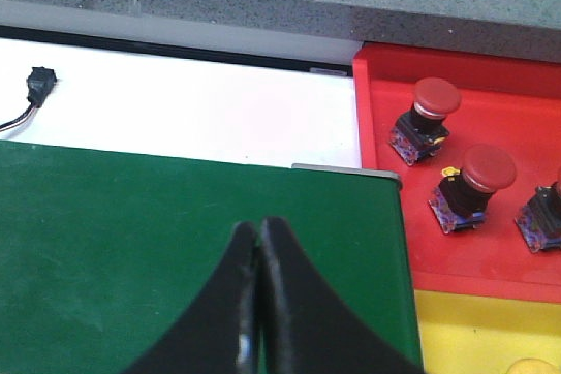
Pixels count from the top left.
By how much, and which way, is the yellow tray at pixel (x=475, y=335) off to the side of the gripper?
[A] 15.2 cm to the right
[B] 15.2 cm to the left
[A] 15.2 cm to the right
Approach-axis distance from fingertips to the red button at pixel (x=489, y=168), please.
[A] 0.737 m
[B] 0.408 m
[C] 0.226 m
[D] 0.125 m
[C] 0.226 m
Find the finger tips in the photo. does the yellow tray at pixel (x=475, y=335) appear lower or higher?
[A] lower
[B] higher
[A] lower
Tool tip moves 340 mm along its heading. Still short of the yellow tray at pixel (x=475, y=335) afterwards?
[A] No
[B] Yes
[A] No
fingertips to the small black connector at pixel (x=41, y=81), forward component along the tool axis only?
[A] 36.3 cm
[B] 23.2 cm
[A] 36.3 cm
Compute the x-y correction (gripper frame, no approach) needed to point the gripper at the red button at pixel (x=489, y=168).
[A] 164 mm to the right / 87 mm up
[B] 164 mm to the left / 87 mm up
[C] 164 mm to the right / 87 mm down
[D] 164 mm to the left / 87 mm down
[C] 164 mm to the right / 87 mm down
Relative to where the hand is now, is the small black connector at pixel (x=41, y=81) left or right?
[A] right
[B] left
[B] left
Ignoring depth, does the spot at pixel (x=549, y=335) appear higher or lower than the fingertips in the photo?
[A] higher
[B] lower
[B] lower
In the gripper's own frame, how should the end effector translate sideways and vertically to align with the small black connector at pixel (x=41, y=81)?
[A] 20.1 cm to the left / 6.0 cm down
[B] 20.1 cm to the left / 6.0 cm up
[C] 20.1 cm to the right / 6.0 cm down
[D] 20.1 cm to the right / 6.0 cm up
[A] 20.1 cm to the left / 6.0 cm down
